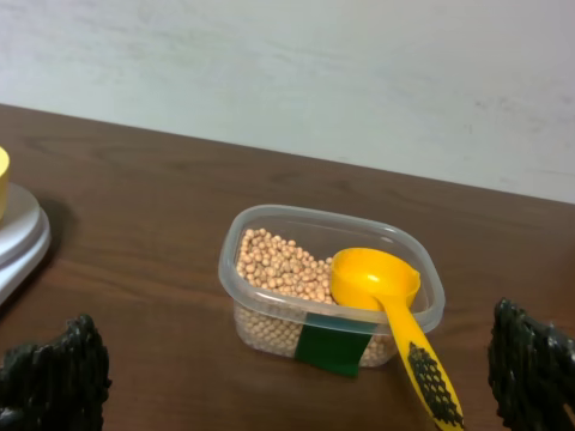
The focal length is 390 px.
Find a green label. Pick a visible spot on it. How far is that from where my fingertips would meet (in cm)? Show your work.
Where the fingertips would meet: pixel (286, 355), depth: about 9.5 cm
Green label: pixel (330, 348), depth: about 26.8 cm
Forward = object depth - fingertip depth = 26.8 - 9.5 = 17.3 cm
Right of the fingertips: about 3.0 cm
Down from the fingertips: about 5.9 cm
Distance = sqrt(forward^2 + right^2 + down^2) = sqrt(17.3^2 + 3.0^2 + 5.9^2) = 18.5 cm
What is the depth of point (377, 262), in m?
0.305
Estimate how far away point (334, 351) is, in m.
0.269
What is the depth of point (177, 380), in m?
0.260
